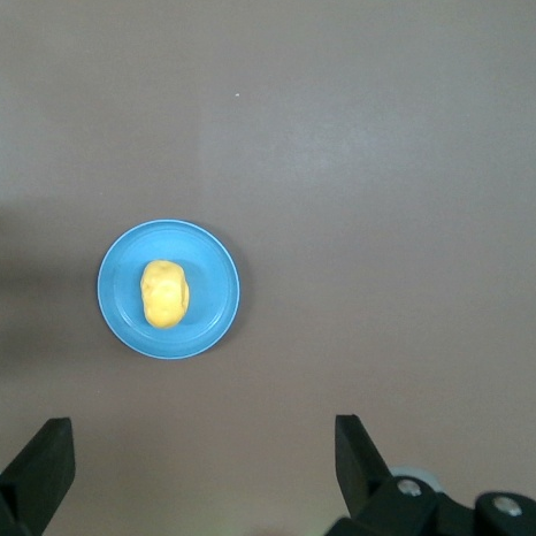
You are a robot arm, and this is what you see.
Along the gripper's pointing direction, the yellow potato at 166,291 lies ahead of the fingertips by 16.5 in.
The yellow potato at 166,291 is positioned to the gripper's left.
